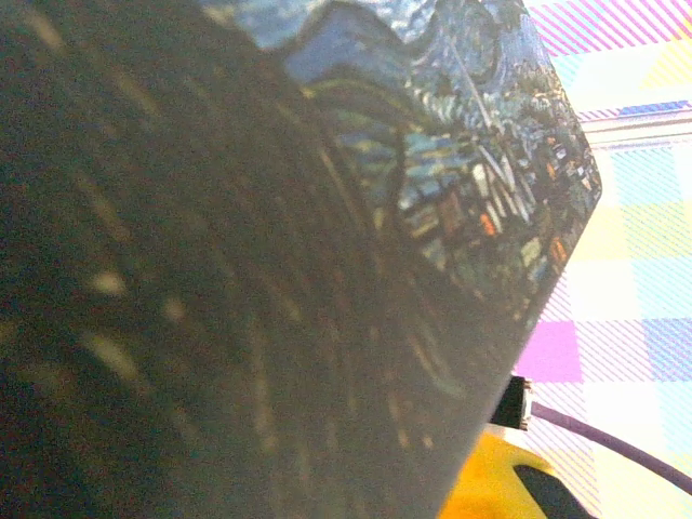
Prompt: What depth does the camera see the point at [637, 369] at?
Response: ~586mm

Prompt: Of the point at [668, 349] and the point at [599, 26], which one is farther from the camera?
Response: the point at [668, 349]

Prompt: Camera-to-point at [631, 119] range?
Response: ~649mm

